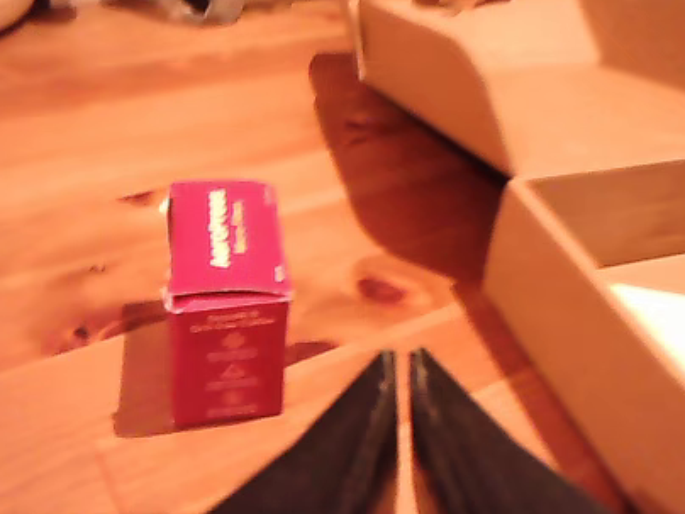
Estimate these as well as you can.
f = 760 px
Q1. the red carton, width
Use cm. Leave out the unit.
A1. 4.4

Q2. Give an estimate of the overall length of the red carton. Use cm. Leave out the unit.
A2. 9.9

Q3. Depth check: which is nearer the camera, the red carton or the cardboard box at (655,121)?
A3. red carton

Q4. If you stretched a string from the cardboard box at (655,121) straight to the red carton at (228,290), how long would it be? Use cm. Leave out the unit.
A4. 30.8

